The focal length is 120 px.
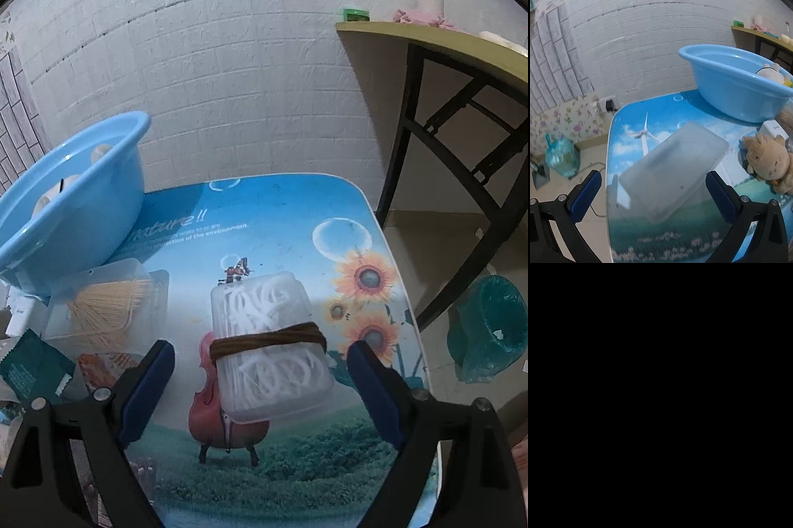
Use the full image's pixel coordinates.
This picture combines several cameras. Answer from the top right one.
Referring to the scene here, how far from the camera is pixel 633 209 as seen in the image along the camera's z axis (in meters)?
0.114

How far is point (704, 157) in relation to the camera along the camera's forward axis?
14.9 centimetres

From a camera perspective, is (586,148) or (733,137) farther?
(586,148)

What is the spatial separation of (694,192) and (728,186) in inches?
2.04

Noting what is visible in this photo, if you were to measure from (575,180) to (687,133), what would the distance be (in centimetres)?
91.1

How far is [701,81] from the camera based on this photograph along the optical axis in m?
0.187

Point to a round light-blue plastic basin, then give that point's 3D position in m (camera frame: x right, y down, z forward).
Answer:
(737, 85), at (0.095, -0.058, 0.126)

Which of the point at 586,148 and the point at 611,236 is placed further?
the point at 586,148

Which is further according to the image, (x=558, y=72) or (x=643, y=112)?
(x=558, y=72)

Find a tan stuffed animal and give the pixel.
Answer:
[773,162]

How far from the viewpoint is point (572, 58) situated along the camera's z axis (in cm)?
43.3

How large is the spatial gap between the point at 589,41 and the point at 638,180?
0.649 metres

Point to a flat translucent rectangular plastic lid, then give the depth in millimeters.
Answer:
(672, 170), 143 millimeters

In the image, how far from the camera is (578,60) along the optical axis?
0.455 m

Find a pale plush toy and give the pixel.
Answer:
(771,73)

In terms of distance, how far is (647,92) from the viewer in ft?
2.350

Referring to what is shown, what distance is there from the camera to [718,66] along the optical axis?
114 millimetres

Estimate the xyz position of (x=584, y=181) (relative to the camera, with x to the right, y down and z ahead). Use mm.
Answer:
(-60, 39, 79)

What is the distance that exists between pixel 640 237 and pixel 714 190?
3.47 inches

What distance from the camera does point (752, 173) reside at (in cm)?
11.4

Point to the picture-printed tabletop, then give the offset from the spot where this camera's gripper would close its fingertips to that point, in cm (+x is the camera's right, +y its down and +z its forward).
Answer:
[632, 142], offset (-3.5, -2.3, 5.3)

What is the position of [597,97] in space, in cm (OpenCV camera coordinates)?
(-37.5, -20.3, 64.7)
